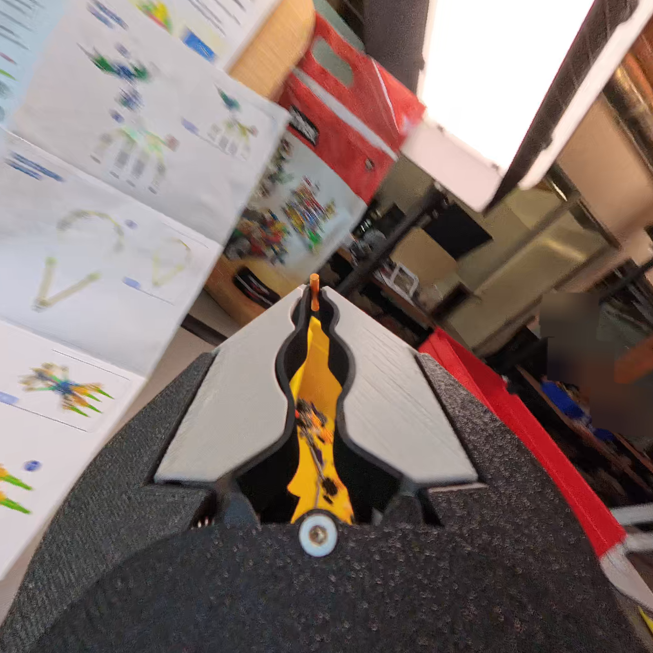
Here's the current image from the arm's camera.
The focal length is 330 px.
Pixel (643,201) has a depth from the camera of 3.78 m.
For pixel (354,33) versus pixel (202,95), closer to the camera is pixel (202,95).
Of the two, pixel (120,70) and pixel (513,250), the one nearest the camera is pixel (120,70).
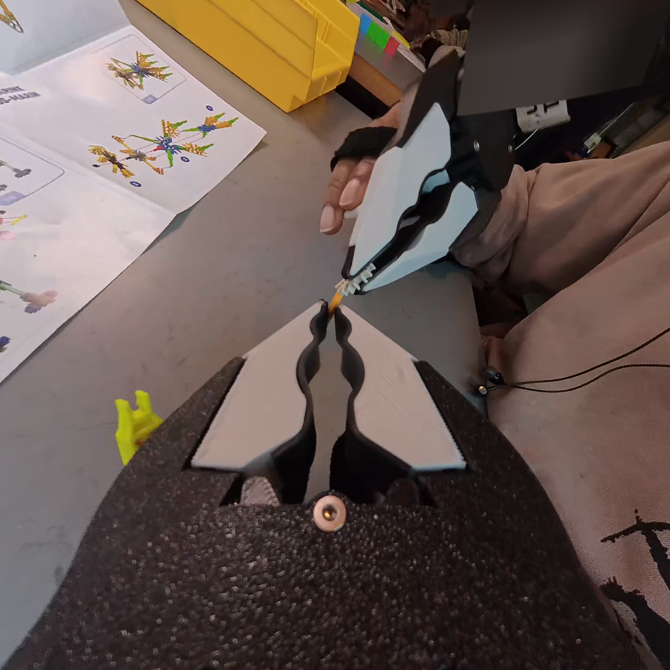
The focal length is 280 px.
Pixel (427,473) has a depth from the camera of 0.06 m.
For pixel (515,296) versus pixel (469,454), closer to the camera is pixel (469,454).
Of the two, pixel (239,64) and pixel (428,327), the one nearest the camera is pixel (428,327).
